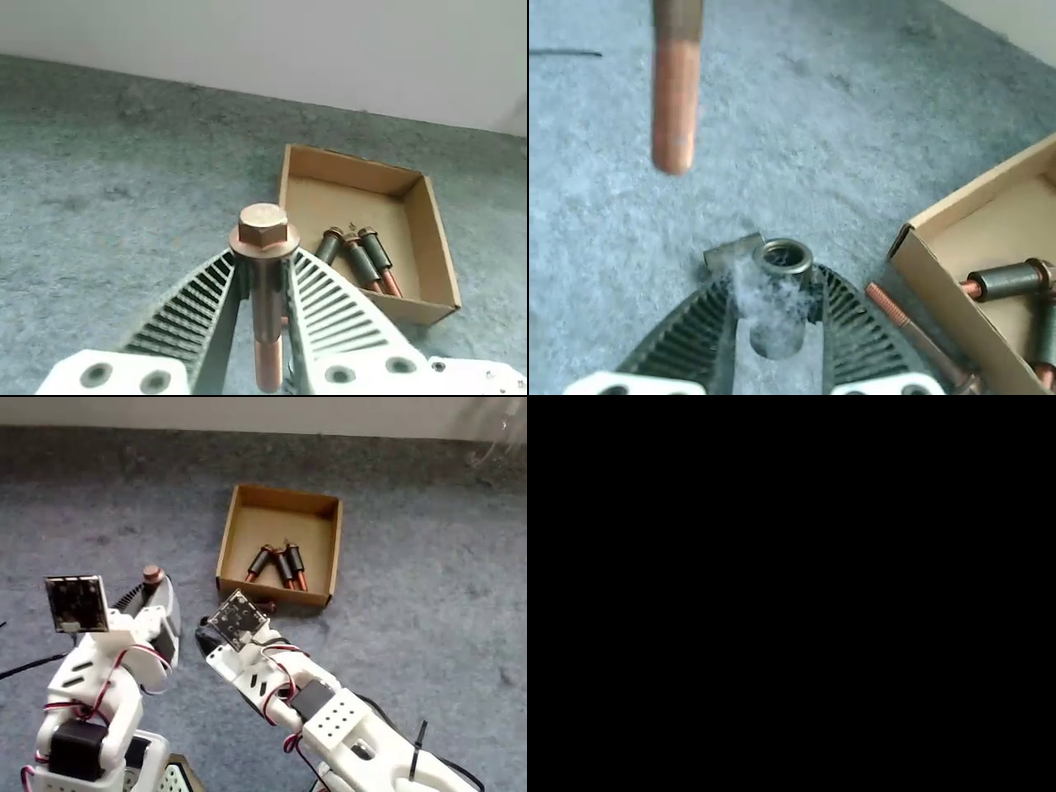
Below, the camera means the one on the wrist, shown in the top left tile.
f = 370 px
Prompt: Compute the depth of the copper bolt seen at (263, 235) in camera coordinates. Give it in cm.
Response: about 11.1 centimetres

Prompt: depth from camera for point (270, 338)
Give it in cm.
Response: about 11.7 centimetres

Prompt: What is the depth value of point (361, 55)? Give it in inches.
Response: about 18.5 inches

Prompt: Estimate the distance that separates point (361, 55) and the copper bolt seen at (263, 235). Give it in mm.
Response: about 424 millimetres

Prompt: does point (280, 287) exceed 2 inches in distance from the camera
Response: yes

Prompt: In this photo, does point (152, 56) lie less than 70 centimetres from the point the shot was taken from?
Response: yes

